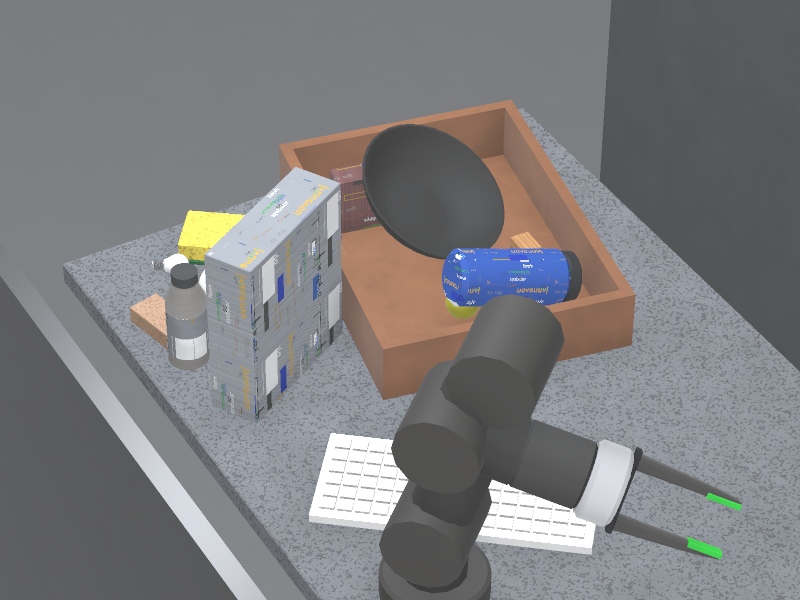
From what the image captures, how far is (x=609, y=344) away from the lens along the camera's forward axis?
3.061 metres

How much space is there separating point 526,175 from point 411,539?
2.437ft

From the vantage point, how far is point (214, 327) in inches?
114.61

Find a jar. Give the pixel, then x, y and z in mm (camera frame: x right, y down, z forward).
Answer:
(511, 275), at (126, -28, 3035)

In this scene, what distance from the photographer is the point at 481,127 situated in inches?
130.36

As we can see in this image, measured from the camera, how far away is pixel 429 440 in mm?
2522

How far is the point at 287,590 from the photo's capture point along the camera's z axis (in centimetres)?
376.0

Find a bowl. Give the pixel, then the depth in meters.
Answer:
(431, 191), 3.199 meters

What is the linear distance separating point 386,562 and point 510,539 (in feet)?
0.584

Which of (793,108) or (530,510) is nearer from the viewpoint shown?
(530,510)

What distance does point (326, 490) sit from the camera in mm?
2861

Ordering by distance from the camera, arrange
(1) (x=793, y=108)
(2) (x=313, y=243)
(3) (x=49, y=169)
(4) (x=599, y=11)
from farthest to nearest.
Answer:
(4) (x=599, y=11) > (3) (x=49, y=169) > (1) (x=793, y=108) > (2) (x=313, y=243)

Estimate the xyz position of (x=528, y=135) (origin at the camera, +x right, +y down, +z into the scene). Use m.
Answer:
(0.156, -0.200, 3.259)

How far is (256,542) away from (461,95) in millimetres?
1149

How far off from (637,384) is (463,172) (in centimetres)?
36.5

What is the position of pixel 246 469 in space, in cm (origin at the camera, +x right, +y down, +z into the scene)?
(-16.7, 18.4, 291.1)

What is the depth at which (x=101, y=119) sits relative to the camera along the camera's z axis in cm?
462.7

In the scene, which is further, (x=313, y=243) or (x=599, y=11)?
(x=599, y=11)

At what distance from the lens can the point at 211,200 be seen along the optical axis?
4451 millimetres
